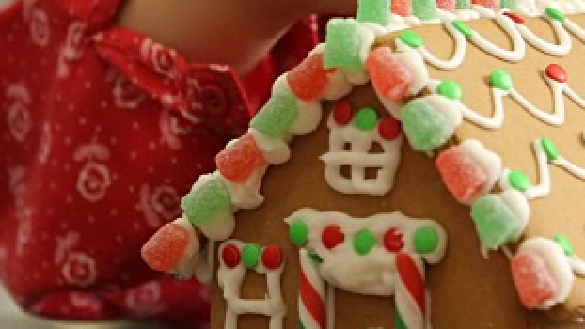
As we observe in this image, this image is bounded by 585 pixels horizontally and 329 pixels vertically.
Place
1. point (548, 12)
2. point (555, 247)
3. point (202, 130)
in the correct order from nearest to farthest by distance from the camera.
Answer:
point (555, 247)
point (548, 12)
point (202, 130)

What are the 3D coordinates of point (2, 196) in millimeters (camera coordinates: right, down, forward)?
(-228, 25, 1351)

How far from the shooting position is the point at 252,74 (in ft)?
3.99

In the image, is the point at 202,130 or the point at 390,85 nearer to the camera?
the point at 390,85

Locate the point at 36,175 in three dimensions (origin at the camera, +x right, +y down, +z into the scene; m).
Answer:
(-0.18, 0.01, 1.24)

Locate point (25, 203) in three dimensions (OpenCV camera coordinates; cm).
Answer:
(-20, 3, 126)

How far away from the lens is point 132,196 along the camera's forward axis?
3.87ft

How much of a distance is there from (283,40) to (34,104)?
0.20 m

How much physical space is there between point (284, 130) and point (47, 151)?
0.49 m

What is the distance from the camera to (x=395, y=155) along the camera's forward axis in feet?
2.41

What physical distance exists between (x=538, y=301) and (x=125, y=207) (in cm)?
55

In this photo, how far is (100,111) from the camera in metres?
1.20

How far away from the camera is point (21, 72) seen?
130 cm

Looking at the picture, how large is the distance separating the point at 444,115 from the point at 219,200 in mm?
126

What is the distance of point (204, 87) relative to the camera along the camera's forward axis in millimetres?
1132

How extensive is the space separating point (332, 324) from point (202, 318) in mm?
490

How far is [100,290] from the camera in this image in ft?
4.00

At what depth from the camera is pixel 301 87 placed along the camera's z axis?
75cm

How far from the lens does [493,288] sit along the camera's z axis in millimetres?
704

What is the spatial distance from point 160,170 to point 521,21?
422 mm

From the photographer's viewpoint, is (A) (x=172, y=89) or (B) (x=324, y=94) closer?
(B) (x=324, y=94)

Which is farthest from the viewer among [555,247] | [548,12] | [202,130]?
[202,130]
